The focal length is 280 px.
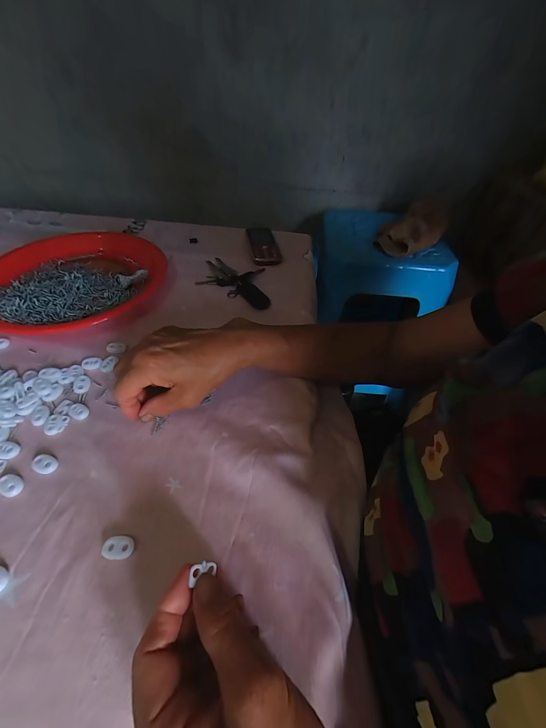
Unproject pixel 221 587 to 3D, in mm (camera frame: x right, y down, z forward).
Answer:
(-32, 138, 171)

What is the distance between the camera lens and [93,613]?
19.3cm

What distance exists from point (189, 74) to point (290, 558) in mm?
902

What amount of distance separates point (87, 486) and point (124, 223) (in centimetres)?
54.5

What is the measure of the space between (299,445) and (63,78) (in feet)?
2.853

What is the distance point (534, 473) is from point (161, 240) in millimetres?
610

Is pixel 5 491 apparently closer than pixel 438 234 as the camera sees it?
Yes

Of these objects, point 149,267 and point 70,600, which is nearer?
point 70,600

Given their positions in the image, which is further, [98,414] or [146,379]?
[98,414]

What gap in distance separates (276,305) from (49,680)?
16.19 inches

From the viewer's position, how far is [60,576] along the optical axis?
20.5cm

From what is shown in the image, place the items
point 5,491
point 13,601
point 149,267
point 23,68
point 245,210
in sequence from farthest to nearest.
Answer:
point 245,210
point 23,68
point 149,267
point 5,491
point 13,601

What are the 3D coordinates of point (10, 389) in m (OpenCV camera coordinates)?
(-0.278, 0.027, 0.292)

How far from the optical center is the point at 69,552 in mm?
215

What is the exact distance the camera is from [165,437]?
0.278m

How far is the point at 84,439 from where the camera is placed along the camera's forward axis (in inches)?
10.73

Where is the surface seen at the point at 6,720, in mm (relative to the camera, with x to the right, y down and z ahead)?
(-155, 207, 160)

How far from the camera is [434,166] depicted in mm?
724

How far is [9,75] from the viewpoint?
575 mm

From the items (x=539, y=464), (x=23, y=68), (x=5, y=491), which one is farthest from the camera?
(x=23, y=68)

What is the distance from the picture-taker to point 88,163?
74.1 cm

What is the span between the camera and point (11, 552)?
0.701ft

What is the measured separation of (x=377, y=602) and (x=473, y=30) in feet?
3.199
